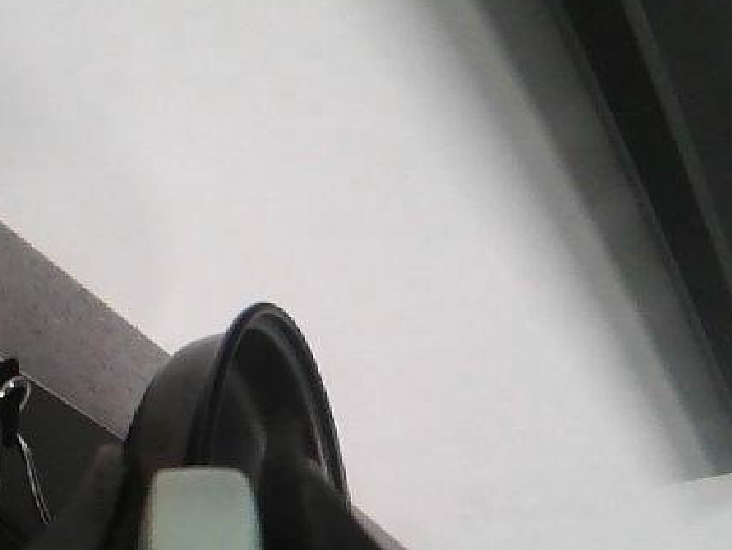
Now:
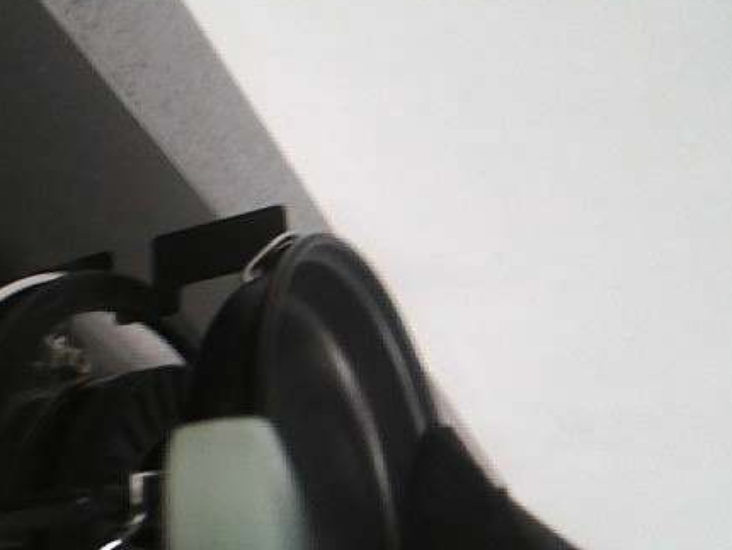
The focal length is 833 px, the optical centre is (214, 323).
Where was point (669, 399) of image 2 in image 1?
[547, 455]
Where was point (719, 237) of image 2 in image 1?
[505, 305]
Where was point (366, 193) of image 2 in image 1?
[192, 326]
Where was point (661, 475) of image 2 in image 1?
[582, 531]
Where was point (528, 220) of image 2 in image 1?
[338, 322]
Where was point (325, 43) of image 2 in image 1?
[105, 215]
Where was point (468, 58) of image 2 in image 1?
[224, 205]
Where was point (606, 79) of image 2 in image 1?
[341, 199]
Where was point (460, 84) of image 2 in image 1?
[227, 225]
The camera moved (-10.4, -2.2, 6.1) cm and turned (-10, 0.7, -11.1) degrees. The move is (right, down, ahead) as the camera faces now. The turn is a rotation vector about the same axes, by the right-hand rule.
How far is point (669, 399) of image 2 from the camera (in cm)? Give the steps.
Match in image 1: (547, 455)
Lens distortion: small
Without the rotation = (547, 455) rotated by (10, -0.7, 11.1) degrees = (512, 368)
Parallax in x = 512 − 669 = -157 px
Pixels from centre = 512 − 214 = 298 px
Depth = (focal length × move right − pixels from centre × move ahead) / parallax = (833 × (-10.4) − 298 × 6.1) / (-157) = (-8663.2 − 1817.8) / (-157) = -10481 / (-157) = 66.8 cm
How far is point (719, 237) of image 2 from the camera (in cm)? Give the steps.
Match in image 1: (505, 305)
Lens distortion: small
Without the rotation = (505, 305) rotated by (10, -0.7, 11.1) degrees = (510, 215)
Parallax in x = 510 − 719 = -209 px
Pixels from centre = 510 − 214 = 296 px
Depth = (focal length × move right − pixels from centre × move ahead) / parallax = (833 × (-10.4) − 296 × 6.1) / (-209) = (-8663.2 − 1805.6) / (-209) = -10468.8 / (-209) = 50.1 cm
